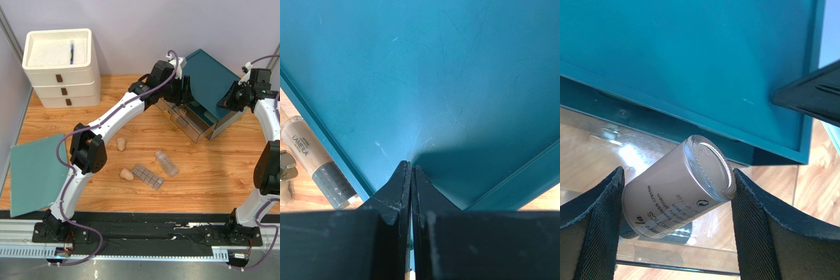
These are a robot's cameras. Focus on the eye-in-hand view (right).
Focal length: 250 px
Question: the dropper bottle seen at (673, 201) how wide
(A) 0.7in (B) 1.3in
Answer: B

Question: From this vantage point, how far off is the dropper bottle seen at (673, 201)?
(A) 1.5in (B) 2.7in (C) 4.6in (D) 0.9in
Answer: C

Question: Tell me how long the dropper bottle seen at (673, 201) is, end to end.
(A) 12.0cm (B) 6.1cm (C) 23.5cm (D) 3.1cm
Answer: B

